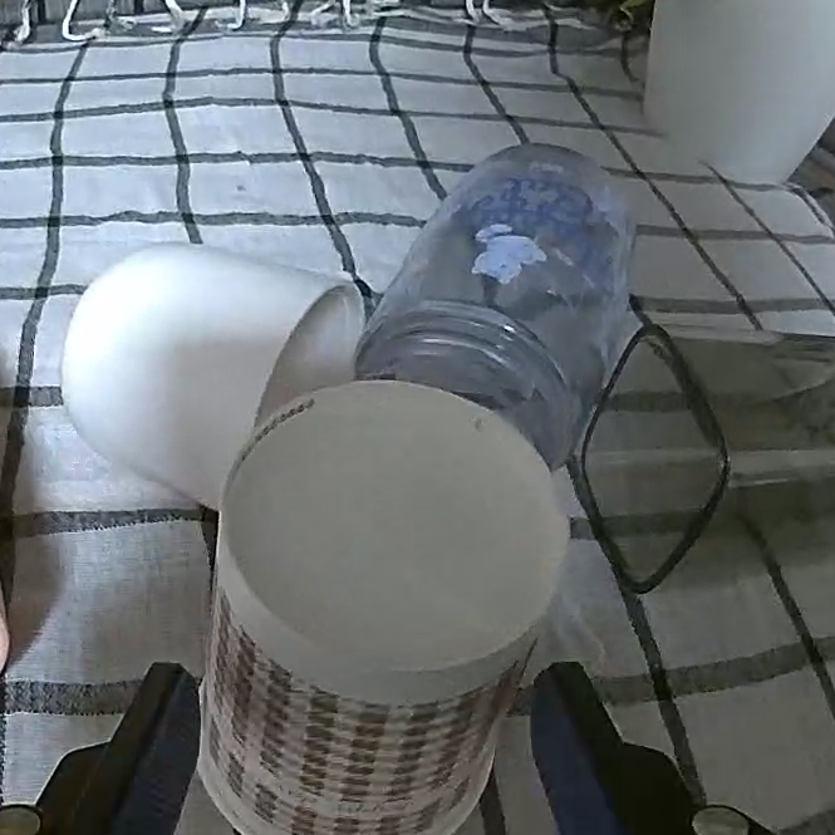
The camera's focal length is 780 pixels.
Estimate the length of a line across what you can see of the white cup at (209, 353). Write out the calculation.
Actual span ≈ 6.1 cm
Opposite edges: (178, 494), (232, 251)
Apparent span = √((232 - 178)² + (494 - 251)²) = 249 px
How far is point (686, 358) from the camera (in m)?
0.185
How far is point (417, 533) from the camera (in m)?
0.105
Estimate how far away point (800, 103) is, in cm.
34.5
